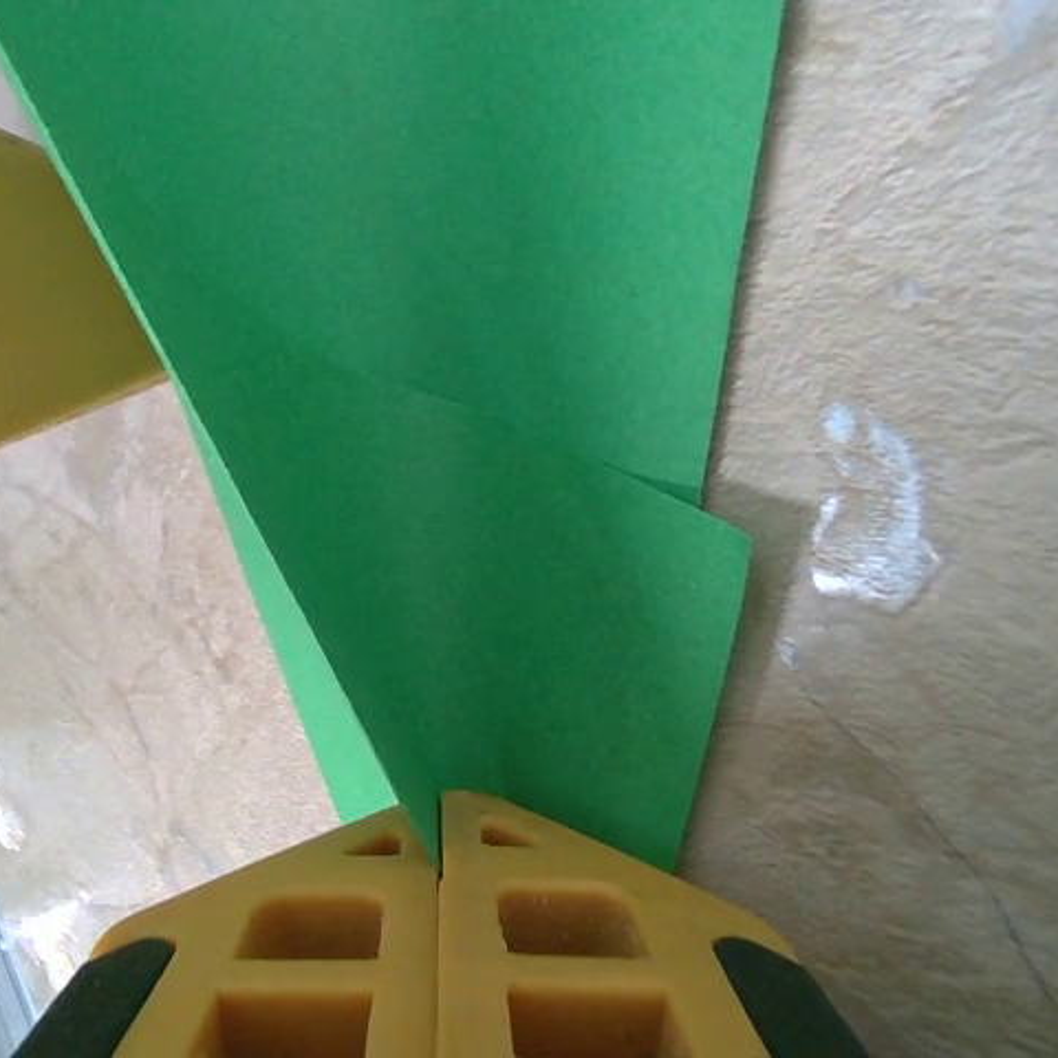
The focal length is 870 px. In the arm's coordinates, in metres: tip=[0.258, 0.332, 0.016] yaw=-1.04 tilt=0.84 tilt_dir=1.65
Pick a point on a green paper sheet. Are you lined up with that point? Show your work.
Green paper sheet: pixel (424, 241)
Spot straight below the gripper: (488, 816)
Gap right in the image ≈ 0.004 m
Gap up in the image ≈ 0.062 m
Image right, in the arm's axes = (cos(yaw), sin(yaw)) = (cos(-1.04), sin(-1.04)) = (0.506, -0.862)
Image up, in the arm's axes = (-sin(yaw), cos(yaw)) = (0.862, 0.506)
Move = gap right × image right + gap up × image up = 0.004 × (0.506, -0.862) + 0.062 × (0.862, 0.506) = (0.055, 0.028) m
Goal = tip + move = (0.258, 0.332) + (0.055, 0.028) = (0.313, 0.360) m
Distance to move = √(0.055² + 0.028²) = 0.062 m
Lined up (within 0.02 m)? 0.062 ≥ 0.02, so no
